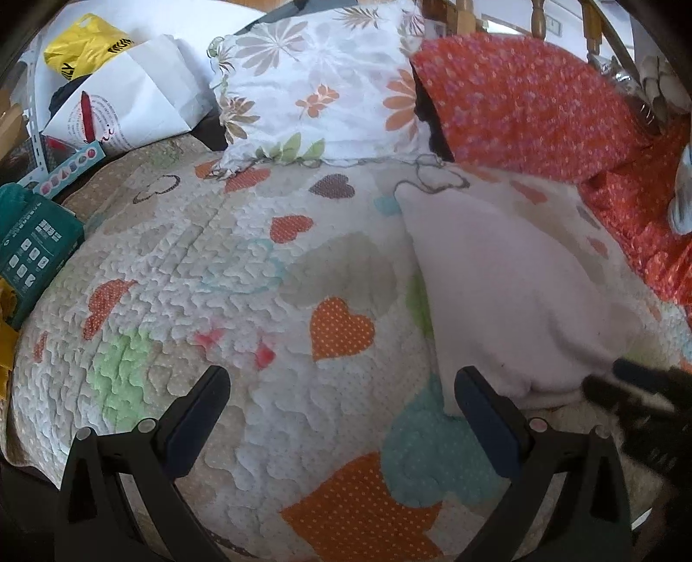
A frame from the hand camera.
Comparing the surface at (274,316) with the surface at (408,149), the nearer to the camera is the surface at (274,316).
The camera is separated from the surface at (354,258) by 276 millimeters.
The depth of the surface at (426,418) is 156 millimeters.
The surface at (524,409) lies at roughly 148 millimeters from the camera.
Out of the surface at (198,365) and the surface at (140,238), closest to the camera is the surface at (198,365).
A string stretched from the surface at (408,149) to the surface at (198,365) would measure 491 millimeters.
